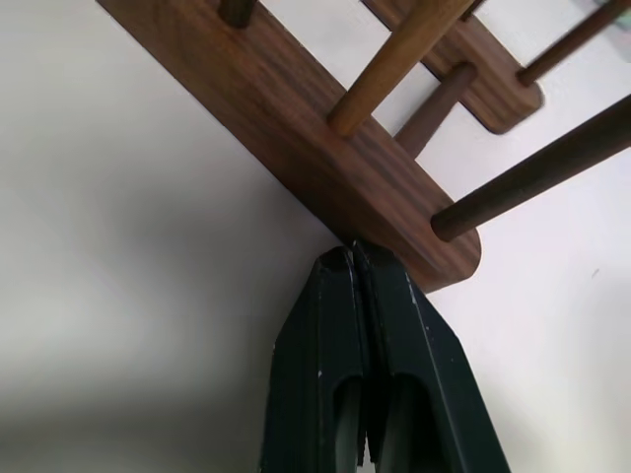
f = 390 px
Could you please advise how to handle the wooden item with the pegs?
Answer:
Grip the bar gently, avoiding the pegs.
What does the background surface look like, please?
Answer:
It is a plain white or light grey surface with soft shadows.
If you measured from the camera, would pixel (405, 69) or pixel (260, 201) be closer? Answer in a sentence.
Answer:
Pixel (405, 69) is the nearer one.
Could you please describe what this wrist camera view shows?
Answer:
A dark gripper with its fingers close together reaches up from the bottom of the view. Its tips are next to a brown wooden bar with a rounded end and several round pegs, and a second, similar bar is visible behind it. Everything is against a plain, pale surface.
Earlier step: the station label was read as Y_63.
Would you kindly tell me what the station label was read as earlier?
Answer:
Y_63
